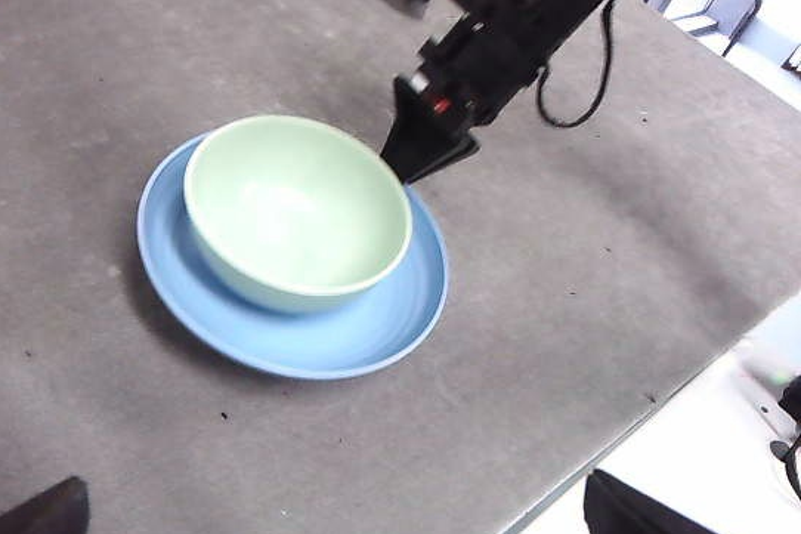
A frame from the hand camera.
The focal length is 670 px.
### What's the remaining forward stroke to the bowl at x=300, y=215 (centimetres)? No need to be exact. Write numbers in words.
thirty-eight centimetres

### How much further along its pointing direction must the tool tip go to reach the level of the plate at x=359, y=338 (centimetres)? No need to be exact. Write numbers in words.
thirty-two centimetres

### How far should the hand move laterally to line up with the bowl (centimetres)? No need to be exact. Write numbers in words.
three centimetres to the left

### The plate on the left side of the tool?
nope

